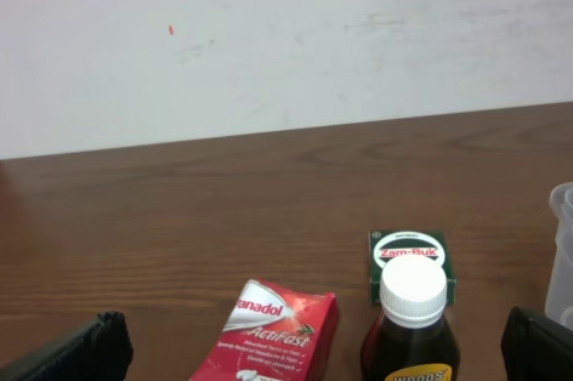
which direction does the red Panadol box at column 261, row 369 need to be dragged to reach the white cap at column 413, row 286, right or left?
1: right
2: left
1
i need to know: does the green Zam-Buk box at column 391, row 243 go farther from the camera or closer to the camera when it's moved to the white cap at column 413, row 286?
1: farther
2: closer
2
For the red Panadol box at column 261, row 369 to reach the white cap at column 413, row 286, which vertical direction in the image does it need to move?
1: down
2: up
2
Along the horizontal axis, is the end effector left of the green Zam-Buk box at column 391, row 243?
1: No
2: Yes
2
